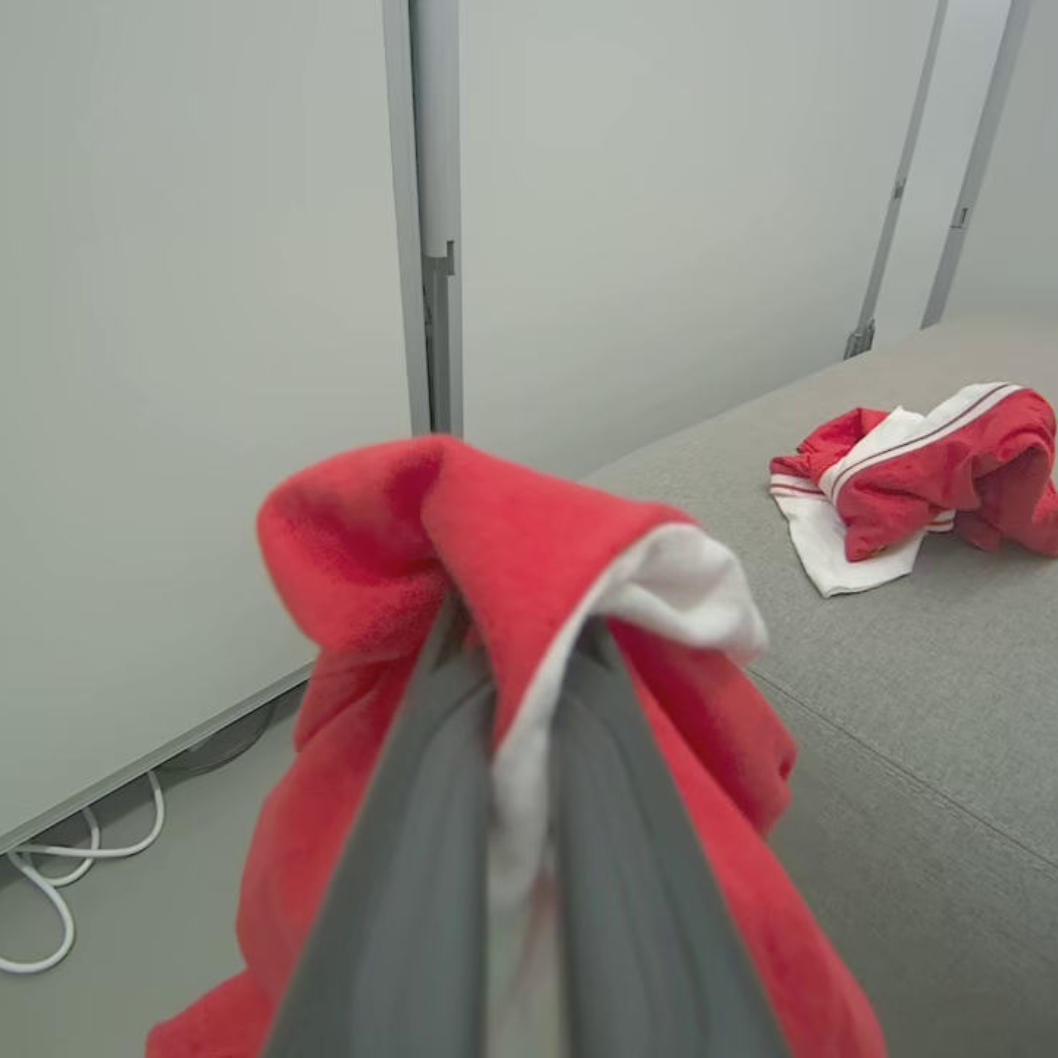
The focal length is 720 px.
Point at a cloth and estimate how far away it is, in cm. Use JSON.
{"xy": [900, 475], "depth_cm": 45.1}
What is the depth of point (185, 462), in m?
0.61
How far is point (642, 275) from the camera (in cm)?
94.1
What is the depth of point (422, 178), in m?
0.68
